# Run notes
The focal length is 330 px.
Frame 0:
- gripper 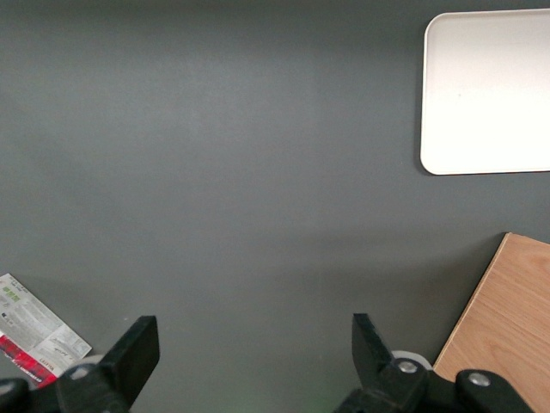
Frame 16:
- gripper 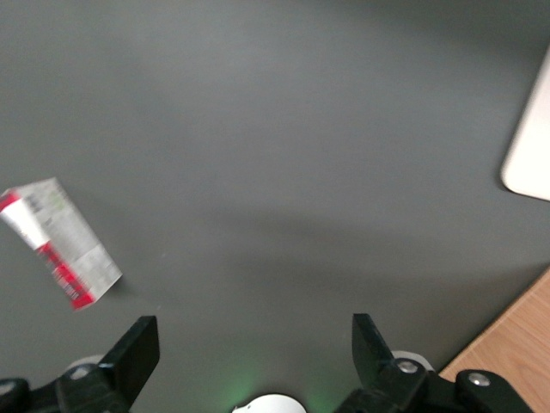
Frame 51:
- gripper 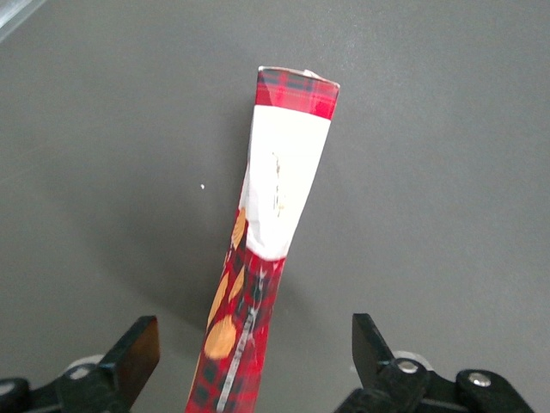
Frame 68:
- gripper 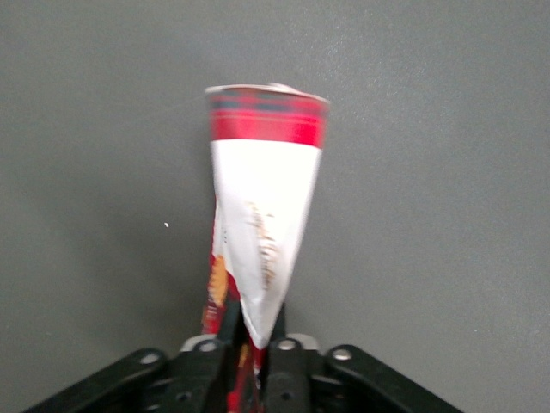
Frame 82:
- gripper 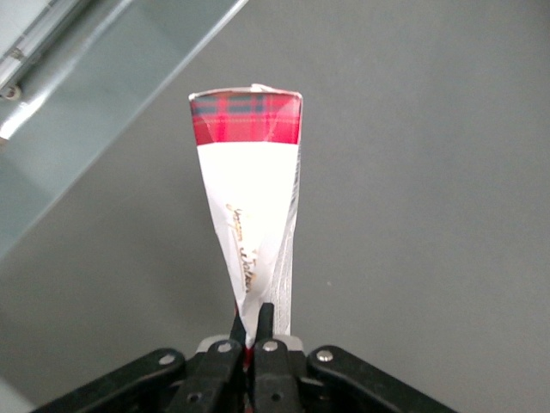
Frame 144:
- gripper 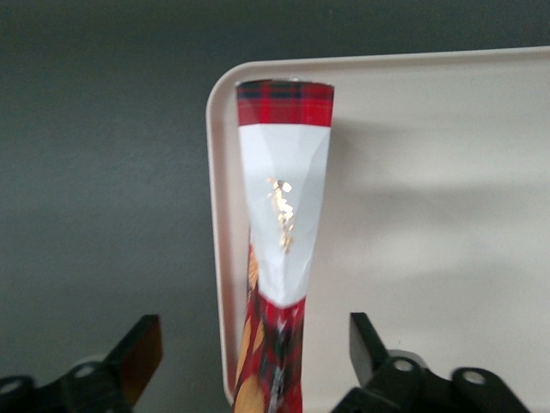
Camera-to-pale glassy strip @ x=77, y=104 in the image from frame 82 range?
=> It's about 119.6 cm away.
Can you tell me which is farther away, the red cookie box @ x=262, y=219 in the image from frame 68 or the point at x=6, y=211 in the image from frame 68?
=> Probably the point at x=6, y=211 in the image from frame 68.
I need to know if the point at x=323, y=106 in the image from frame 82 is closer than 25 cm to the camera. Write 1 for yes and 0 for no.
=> 0
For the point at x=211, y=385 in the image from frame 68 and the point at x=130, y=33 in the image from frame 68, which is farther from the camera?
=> the point at x=130, y=33 in the image from frame 68
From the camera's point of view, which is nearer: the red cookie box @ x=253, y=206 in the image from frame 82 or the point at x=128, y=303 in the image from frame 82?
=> Going with the red cookie box @ x=253, y=206 in the image from frame 82.
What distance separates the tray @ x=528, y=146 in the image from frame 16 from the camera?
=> 57.3 cm, roughly.
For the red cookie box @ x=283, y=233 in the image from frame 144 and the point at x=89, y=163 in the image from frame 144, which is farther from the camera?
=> It's the point at x=89, y=163 in the image from frame 144.
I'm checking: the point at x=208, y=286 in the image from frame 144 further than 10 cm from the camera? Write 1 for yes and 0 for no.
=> 1
